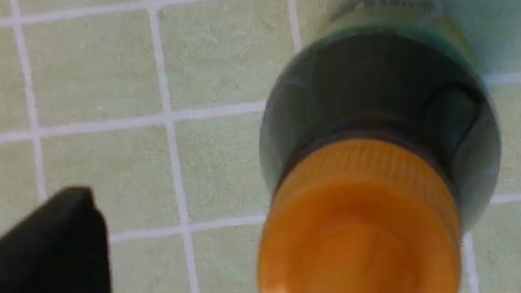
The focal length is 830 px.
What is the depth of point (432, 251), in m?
0.11
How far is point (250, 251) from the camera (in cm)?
27.6
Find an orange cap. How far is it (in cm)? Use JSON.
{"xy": [361, 235], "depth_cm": 11.0}
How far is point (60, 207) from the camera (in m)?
0.11
